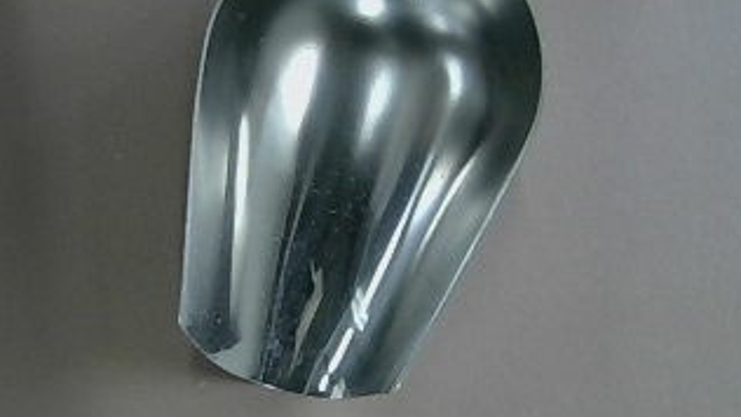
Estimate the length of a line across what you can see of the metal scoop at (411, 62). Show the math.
Physical size ≈ 9.6 cm
Opposite edges: (208, 40), (539, 76)
Size in pixels = √((539 − 208)² + (76 − 40)²) = 333 px
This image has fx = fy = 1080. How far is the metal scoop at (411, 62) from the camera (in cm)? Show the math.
Depth = focal length × physical size ÷ size in pixels = 1080 × 9.6 ÷ 333 = 31.1 cm
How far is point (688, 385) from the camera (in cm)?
35.1
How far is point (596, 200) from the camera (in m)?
0.350
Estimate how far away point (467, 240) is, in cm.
32.9
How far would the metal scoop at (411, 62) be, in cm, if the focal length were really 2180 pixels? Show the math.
Depth = focal length × physical size ÷ size in pixels = 2180 × 9.6 ÷ 333 = 62.8 cm
